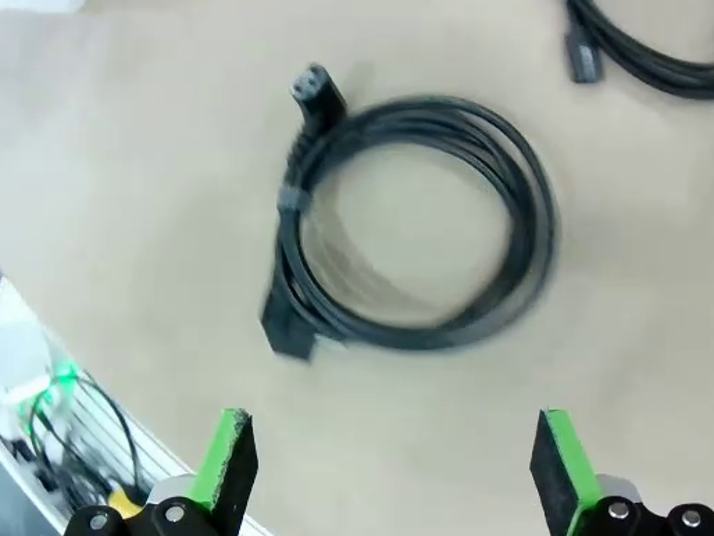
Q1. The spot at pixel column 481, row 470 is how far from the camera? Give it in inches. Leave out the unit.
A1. 11.4

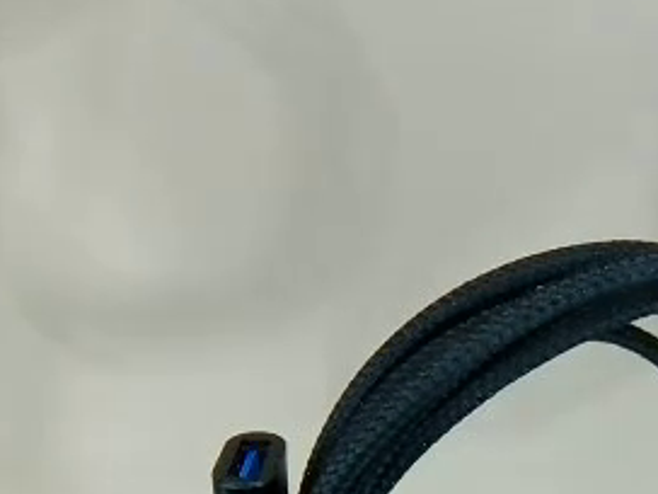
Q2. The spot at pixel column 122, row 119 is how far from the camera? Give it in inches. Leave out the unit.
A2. 10.8

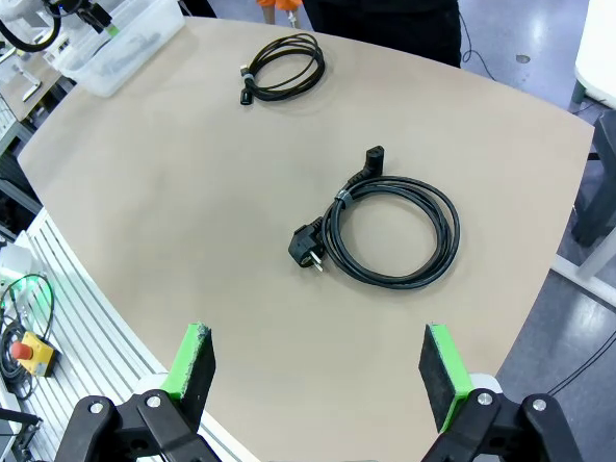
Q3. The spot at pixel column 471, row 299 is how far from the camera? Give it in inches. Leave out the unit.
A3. 14.8

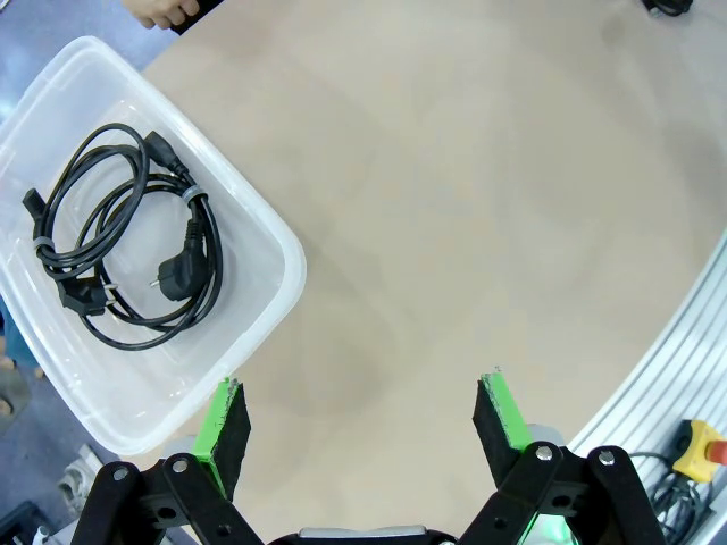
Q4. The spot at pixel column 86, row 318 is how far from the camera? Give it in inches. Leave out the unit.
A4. 12.4

